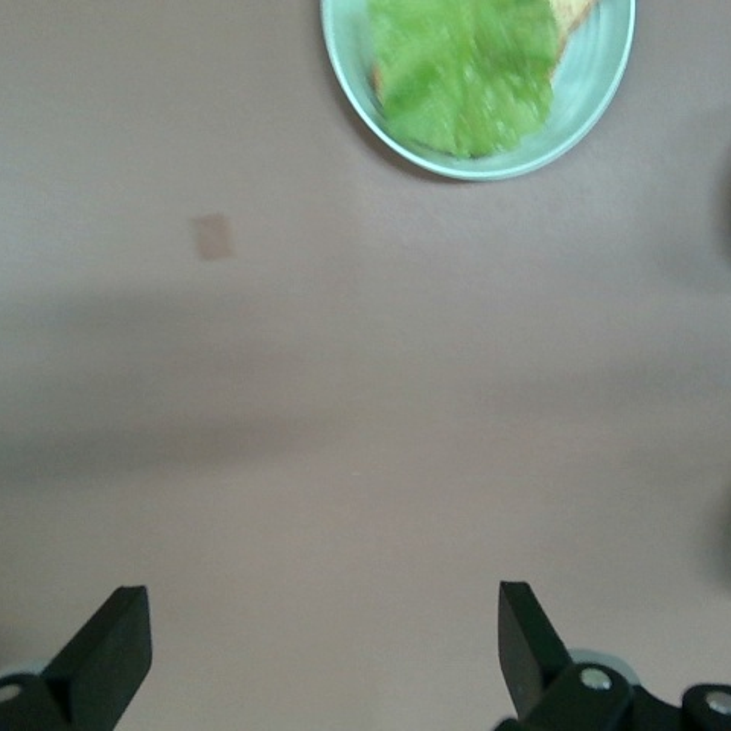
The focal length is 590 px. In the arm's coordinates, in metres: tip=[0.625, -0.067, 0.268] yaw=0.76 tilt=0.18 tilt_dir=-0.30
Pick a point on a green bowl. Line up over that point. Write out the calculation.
Green bowl: at (588, 76)
Where the gripper would land: (315, 366)
Offset right in the picture ~ 0.190 m
Offset up in the picture ~ 0.193 m
Picture right, in the arm's axes = (cos(yaw), sin(yaw)) = (cos(0.76), sin(0.76)) = (0.725, 0.689)
Picture up, in the arm's axes = (-sin(yaw), cos(yaw)) = (-0.689, 0.725)
Move = offset right * picture right + offset up * picture up = 0.190 * (0.725, 0.689) + 0.193 * (-0.689, 0.725) = (0.005, 0.271) m
Goal = tip + move = (0.625, -0.067) + (0.005, 0.271) = (0.630, 0.204) m
Length of the move = sqrt(0.005**2 + 0.271**2) = 0.271 m
Lined up before the move (within 0.02 m)? 0.271 >= 0.02, so no
